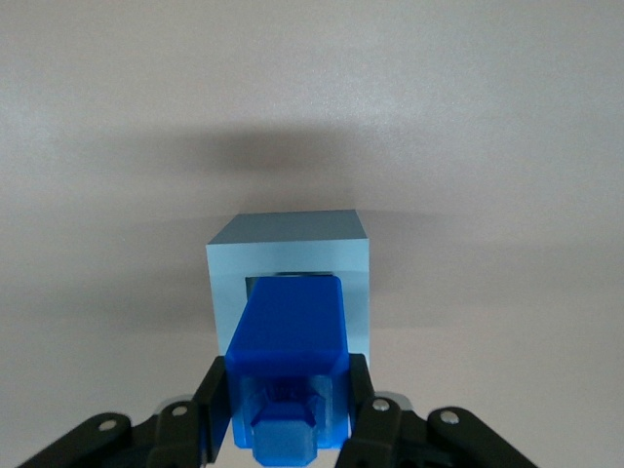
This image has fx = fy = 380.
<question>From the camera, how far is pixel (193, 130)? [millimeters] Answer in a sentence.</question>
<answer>Along the camera's viewing axis, pixel (193, 130) is 268 mm out.</answer>
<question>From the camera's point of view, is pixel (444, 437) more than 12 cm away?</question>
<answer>No</answer>
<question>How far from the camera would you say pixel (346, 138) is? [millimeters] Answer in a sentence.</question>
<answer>The camera is separated from pixel (346, 138) by 269 mm.</answer>
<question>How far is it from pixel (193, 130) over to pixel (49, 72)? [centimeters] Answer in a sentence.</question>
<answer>The segment joining pixel (193, 130) and pixel (49, 72) has a length of 10.6 cm.</answer>
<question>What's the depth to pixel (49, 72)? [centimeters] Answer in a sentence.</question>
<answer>Pixel (49, 72) has a depth from the camera of 26.0 cm.</answer>
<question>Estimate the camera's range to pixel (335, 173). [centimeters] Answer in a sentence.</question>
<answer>Pixel (335, 173) lies at roughly 27.5 cm from the camera.</answer>
